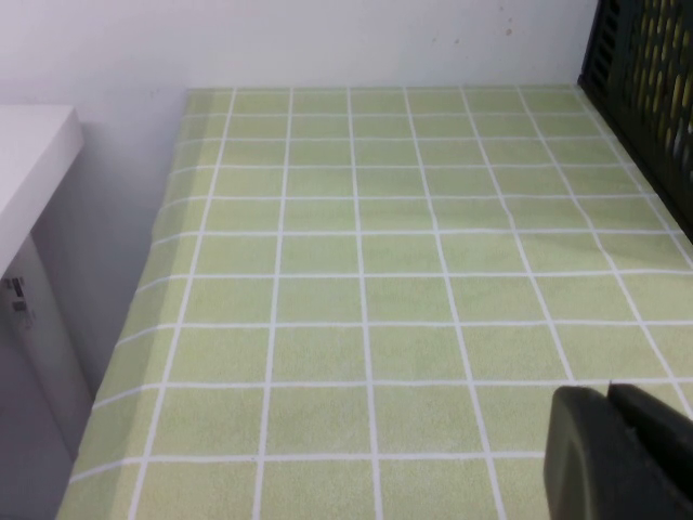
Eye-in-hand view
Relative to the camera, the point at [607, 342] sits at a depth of 33 centimeters.
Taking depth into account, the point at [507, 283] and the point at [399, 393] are 10 centimeters apart.
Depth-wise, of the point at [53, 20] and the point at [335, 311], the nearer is the point at [335, 311].
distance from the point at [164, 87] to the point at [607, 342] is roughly 40 centimeters
